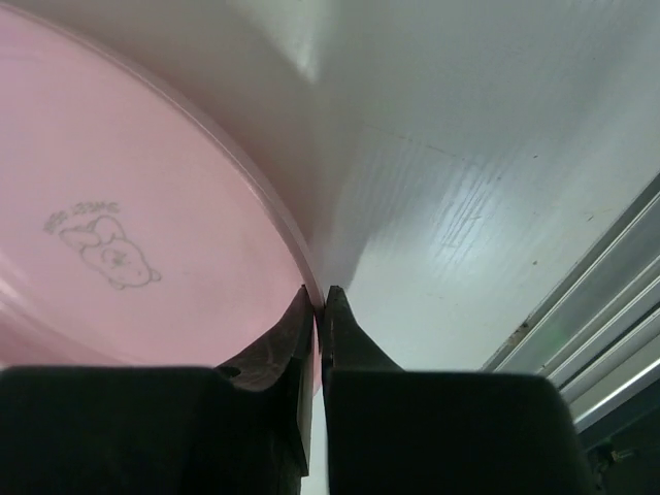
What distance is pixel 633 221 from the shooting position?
15.8 cm

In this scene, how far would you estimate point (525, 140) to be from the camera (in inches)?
4.94

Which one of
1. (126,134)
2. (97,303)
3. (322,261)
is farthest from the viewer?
(97,303)

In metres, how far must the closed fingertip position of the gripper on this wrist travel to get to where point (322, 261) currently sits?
0.020

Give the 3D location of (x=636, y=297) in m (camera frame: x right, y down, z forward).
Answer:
(0.136, 0.024, 0.183)

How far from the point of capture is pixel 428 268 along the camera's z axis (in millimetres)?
163

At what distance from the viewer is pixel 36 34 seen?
0.393 feet

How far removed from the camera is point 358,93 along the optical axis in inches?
4.78

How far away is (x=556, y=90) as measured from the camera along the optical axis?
115 millimetres

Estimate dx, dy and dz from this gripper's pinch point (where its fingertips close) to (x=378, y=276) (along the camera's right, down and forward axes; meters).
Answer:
(0.022, -0.006, 0.019)

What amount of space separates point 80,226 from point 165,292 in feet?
0.141

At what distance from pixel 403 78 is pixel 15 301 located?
0.681ft

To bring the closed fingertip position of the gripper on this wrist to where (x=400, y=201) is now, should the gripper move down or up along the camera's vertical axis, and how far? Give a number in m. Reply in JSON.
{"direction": "up", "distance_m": 0.034}

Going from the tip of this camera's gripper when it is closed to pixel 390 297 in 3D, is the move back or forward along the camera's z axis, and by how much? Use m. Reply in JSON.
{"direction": "forward", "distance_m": 0.026}

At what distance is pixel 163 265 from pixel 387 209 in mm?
96

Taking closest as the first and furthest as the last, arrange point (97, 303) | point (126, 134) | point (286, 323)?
point (286, 323)
point (126, 134)
point (97, 303)

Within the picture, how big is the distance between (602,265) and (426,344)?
3.35 inches

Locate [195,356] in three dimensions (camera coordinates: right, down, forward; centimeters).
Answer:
(-7.2, 5.6, 20.1)

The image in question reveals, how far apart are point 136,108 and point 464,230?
12.0 centimetres

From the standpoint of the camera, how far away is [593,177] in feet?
0.430

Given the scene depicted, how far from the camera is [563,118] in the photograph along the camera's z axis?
0.393 ft

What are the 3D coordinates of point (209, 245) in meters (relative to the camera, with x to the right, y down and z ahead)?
(-0.051, 0.001, 0.158)

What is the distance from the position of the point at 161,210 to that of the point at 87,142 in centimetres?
3.3

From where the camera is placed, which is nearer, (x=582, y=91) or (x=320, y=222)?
(x=582, y=91)

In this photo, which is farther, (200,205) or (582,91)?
(200,205)

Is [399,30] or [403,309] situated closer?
[399,30]

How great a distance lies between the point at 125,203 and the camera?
0.502ft
